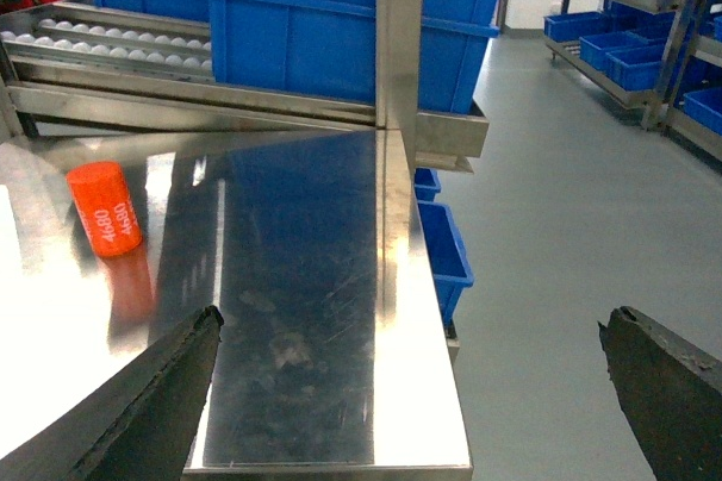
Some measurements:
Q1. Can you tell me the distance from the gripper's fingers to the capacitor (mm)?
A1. 431

